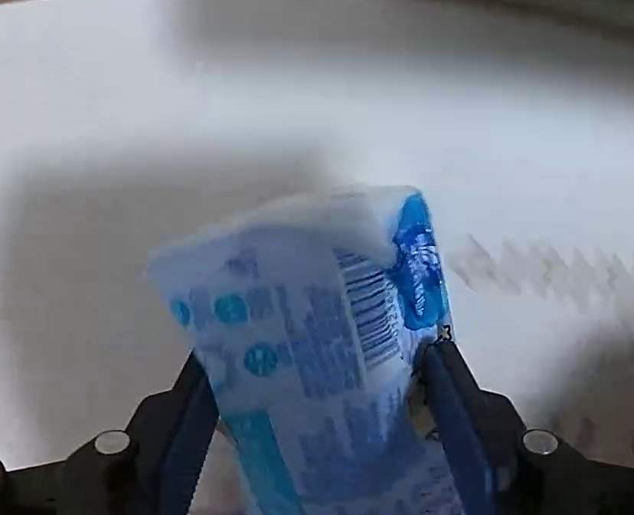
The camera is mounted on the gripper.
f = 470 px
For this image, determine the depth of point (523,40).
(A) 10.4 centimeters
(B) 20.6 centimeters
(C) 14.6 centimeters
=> A
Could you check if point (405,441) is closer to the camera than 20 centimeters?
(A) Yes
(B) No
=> A
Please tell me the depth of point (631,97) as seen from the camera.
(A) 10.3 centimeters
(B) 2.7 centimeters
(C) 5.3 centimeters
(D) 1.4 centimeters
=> A
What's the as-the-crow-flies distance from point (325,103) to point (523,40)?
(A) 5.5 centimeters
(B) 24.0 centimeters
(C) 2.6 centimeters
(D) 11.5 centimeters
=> A
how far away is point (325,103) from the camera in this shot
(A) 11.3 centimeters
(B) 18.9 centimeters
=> A
